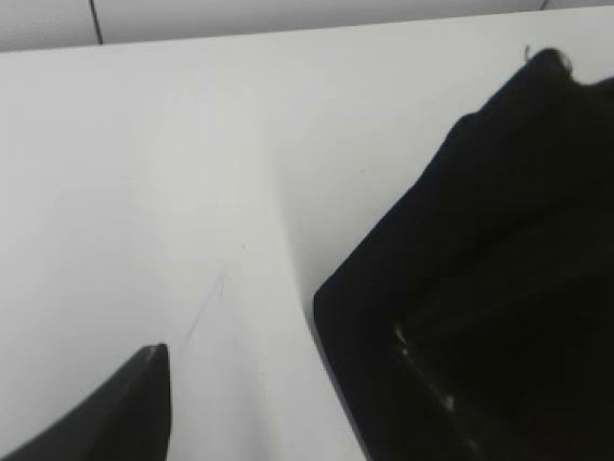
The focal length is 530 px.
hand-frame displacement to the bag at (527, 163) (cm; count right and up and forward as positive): (7, 4, 4)
